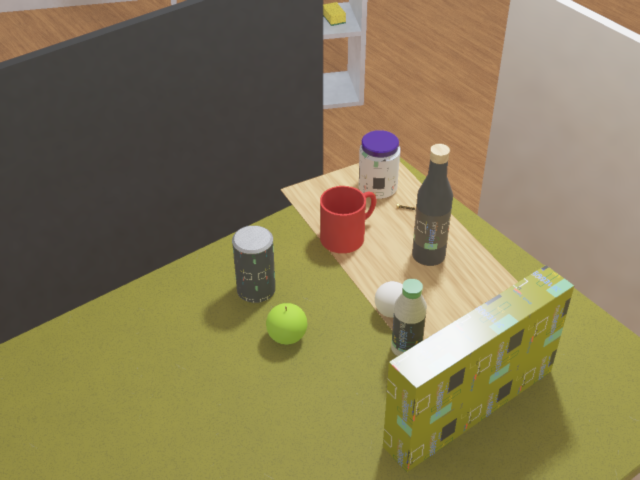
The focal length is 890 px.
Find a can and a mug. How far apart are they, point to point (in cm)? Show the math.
Can: pixel (254, 264), depth ≈ 142.9 cm
Mug: pixel (344, 226), depth ≈ 153.8 cm
Difference in the image plane ≈ 16.0 cm
Depth difference = 153.8 - 142.9 = 10.9 cm
Total distance = sqrt(difference in the image plane^2 + depth difference^2) = sqrt(16.0^2 + 10.9^2) = 19.4 cm
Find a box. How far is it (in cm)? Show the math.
Location: (473, 366)
Opposite edges: (384, 427), (571, 295)
Size in pixels = sqrt((571 - 384)^2 + (427 - 295)^2) = 229 px
True size ≈ 32.6 cm
Distance from the camera = focal length * true size / size in pixels = 890 * 32.6 / 229 = 126.7 cm
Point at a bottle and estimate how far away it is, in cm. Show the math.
Location: (408, 317)
Opposite edges: (393, 316), (425, 319)
Size in pixels = sqrt((425 - 393)^2 + (319 - 316)^2) = 32 px
True size ≈ 4.8 cm
Distance from the camera = focal length * true size / size in pixels = 890 * 4.8 / 32 = 133.5 cm
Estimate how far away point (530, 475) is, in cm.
124.9
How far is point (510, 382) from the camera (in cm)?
130.6
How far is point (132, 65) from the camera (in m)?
1.61
